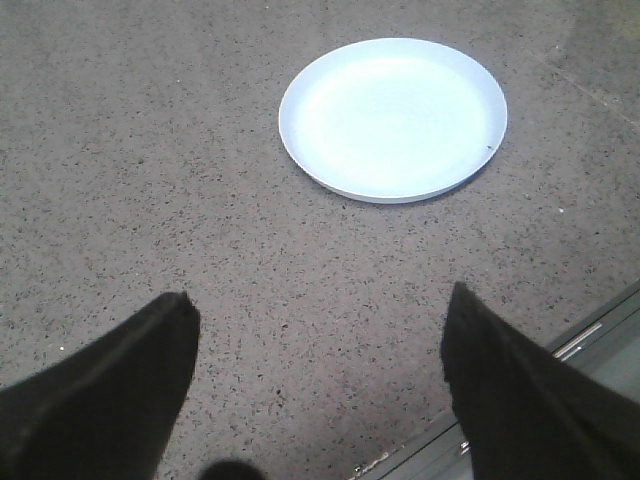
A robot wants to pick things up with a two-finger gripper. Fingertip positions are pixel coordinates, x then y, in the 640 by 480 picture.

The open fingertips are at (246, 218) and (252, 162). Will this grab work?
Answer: No

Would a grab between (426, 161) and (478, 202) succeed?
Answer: Yes

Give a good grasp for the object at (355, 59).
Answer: [[353, 146], [354, 224]]

